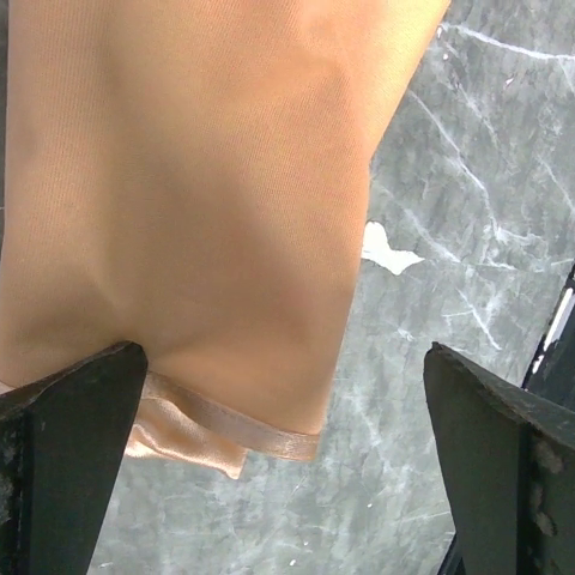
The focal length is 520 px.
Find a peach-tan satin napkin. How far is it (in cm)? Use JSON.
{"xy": [201, 108], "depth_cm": 12.3}
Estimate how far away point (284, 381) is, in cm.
14.8
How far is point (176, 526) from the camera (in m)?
0.194
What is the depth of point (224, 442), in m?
0.156
